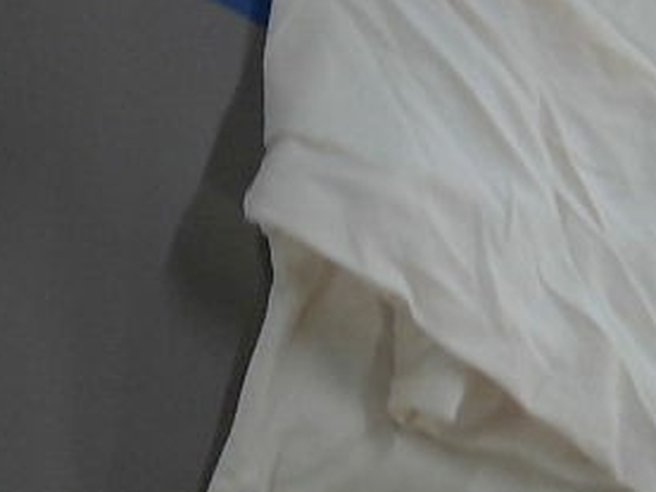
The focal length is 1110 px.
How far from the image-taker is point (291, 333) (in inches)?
12.69

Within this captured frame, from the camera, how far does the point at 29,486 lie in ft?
0.973

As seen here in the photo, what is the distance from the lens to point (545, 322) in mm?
333

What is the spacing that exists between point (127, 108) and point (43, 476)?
0.101 meters

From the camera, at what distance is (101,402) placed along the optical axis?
0.304 metres

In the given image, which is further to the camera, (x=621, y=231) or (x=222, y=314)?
(x=621, y=231)

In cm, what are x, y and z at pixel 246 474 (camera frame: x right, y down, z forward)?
(-2.2, 6.3, 31.3)

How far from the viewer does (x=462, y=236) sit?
324 millimetres

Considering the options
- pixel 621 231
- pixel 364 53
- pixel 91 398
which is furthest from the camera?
pixel 621 231

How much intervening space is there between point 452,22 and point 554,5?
4.0cm

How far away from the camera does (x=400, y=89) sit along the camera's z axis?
335mm

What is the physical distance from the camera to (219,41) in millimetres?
326

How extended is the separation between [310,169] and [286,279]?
3.4cm

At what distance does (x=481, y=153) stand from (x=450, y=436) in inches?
3.45

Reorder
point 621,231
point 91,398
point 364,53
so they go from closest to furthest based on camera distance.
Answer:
1. point 91,398
2. point 364,53
3. point 621,231

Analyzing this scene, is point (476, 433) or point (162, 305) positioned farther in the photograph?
point (476, 433)

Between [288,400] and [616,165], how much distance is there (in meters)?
0.137

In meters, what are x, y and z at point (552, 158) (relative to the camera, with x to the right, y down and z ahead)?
(0.074, -0.029, 0.357)

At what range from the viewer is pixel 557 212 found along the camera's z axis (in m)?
0.354

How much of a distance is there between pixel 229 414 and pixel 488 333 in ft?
0.252

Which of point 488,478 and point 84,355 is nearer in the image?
point 84,355

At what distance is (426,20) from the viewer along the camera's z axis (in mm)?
346

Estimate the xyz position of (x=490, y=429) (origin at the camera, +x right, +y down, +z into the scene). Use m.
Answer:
(0.049, 0.055, 0.334)
